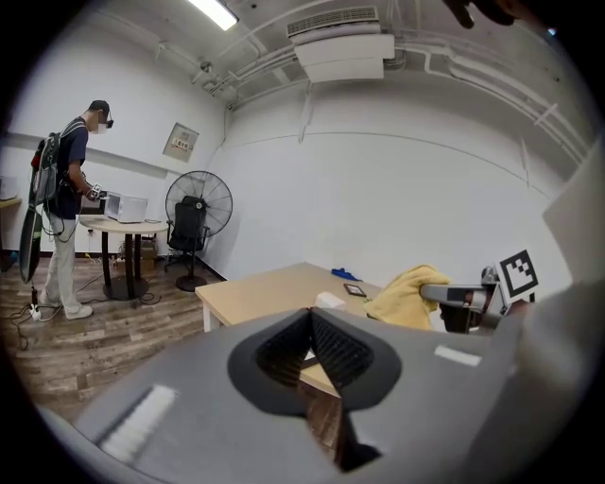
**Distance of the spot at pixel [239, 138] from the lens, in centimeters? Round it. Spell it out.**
One hundred ninety-five centimetres

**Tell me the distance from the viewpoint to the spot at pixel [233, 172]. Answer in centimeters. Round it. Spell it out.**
One hundred ninety-three centimetres

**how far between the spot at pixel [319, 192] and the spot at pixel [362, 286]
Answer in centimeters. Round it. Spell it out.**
Ninety-two centimetres

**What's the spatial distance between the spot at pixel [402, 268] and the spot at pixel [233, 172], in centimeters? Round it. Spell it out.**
Two hundred forty-three centimetres

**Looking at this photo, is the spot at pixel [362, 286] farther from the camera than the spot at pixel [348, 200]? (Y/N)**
N

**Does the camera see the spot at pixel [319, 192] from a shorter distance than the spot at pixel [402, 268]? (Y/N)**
N

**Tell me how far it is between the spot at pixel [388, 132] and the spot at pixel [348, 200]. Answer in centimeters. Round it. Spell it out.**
Eighty centimetres

